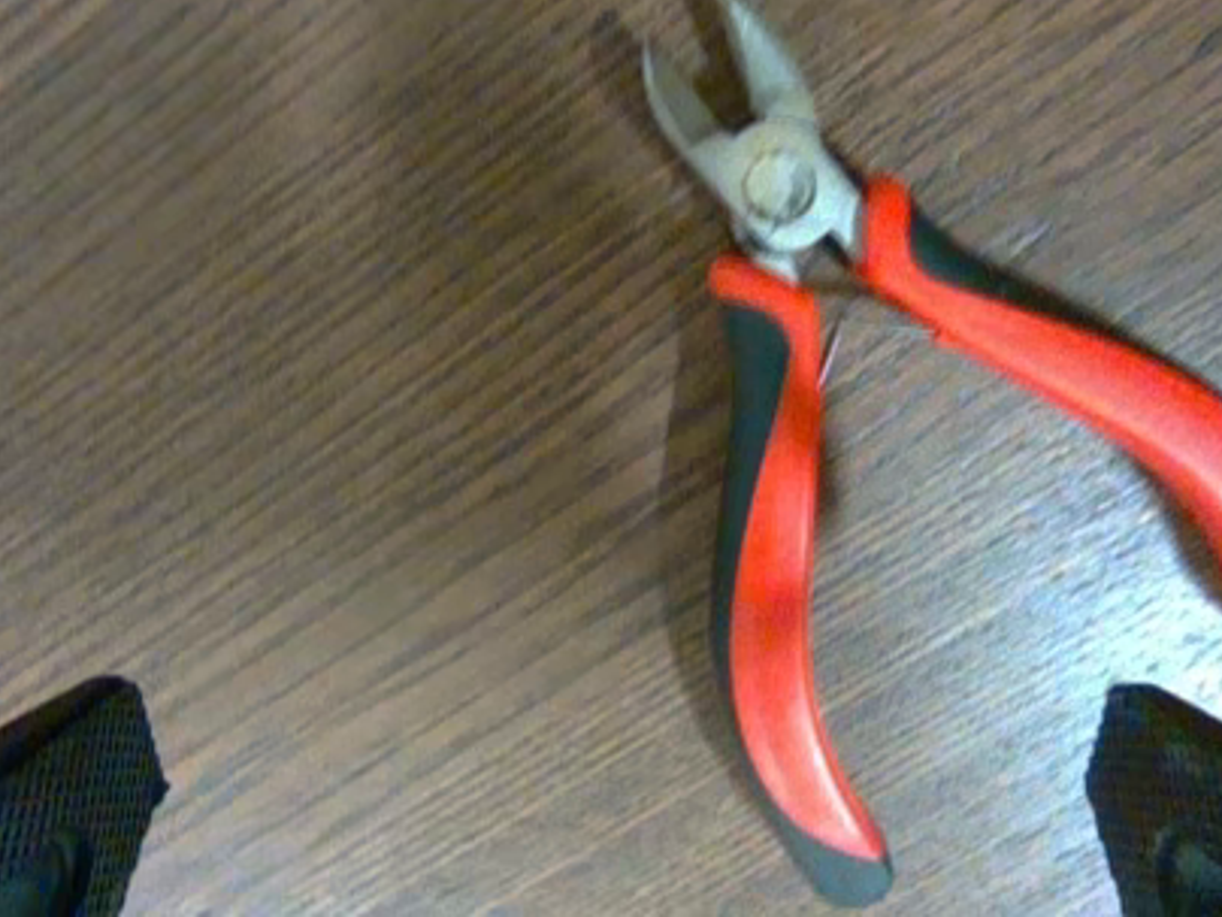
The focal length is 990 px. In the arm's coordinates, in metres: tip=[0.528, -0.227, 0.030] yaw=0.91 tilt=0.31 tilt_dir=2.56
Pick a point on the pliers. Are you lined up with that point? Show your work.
Pliers: pixel (784, 189)
Where the gripper would land: (618, 598)
Offset right in the image ≈ 0.019 m
Offset up in the image ≈ 0.053 m
Image right, in the arm's axes = (cos(yaw), sin(yaw)) = (cos(0.91), sin(0.91)) = (0.614, 0.790)
Image up, in the arm's axes = (-sin(yaw), cos(yaw)) = (-0.790, 0.614)
Move = offset right × image right + offset up × image up = 0.019 × (0.614, 0.790) + 0.053 × (-0.790, 0.614) = (-0.030, 0.048) m
Target = tip + move = (0.528, -0.227) + (-0.030, 0.048) = (0.498, -0.179) m
Distance to move = √((-0.030)² + 0.048²) = 0.057 m
Lined up (within 0.02 m)? 0.057 ≥ 0.02, so no
